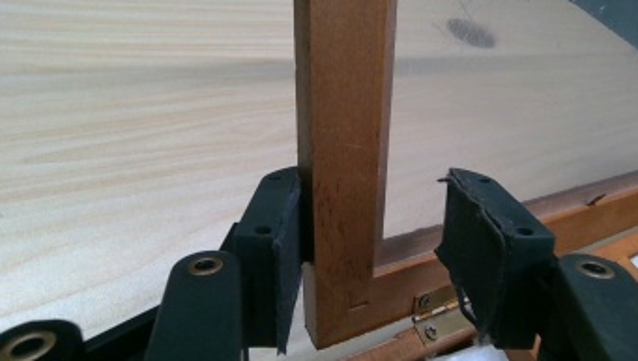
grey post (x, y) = no grey post in this image
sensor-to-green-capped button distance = can't see any green-capped button
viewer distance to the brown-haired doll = brown-haired doll not visible
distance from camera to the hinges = 10.5 cm
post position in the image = (345, 126)
